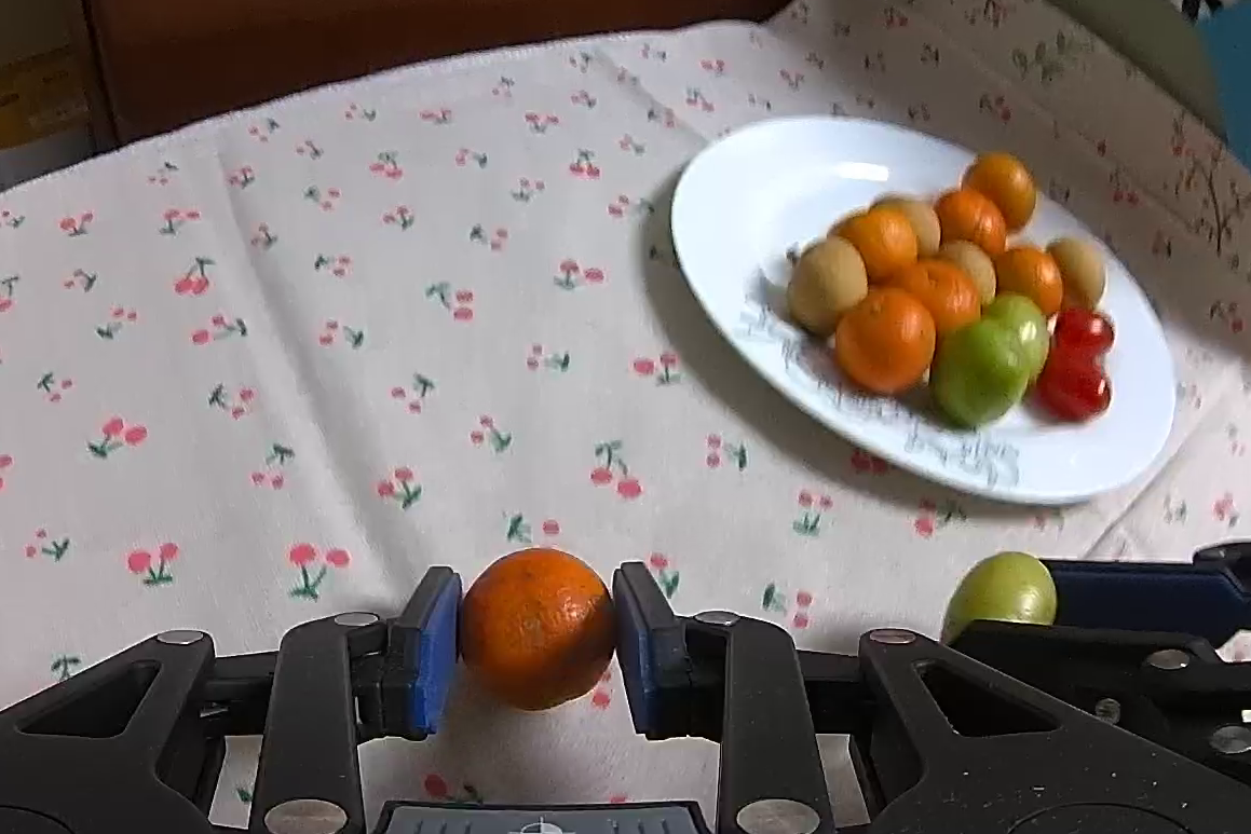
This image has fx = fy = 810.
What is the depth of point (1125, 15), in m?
0.28
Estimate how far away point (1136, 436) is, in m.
0.22
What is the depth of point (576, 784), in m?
0.15
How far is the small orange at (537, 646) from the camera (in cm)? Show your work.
True span ≈ 3.0 cm
Endpoints: (537, 548), (537, 711)
Apparent span = 711 − 548 = 163 px
Depth = focal length × true span ÷ apparent span = 810 × 3.0 ÷ 163 = 14.9 cm
